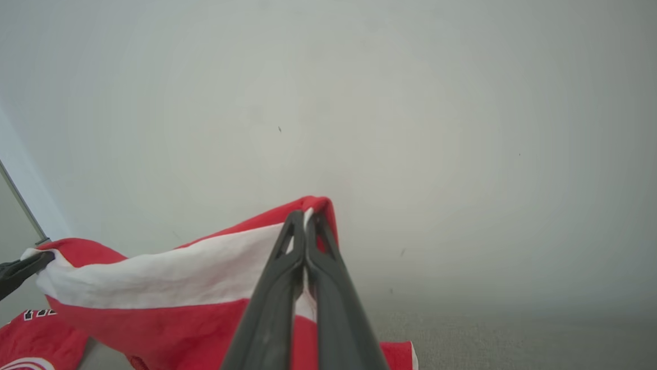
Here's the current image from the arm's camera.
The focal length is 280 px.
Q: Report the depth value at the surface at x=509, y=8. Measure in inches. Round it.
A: Approximately 11 in.
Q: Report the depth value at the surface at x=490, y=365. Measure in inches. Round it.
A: Approximately 9 in.
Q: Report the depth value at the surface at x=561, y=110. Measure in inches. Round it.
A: Approximately 13 in.
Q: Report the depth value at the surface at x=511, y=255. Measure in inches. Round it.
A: Approximately 15 in.
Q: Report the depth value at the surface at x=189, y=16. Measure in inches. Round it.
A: Approximately 14 in.
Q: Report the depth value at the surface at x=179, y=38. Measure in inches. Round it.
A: Approximately 14 in.
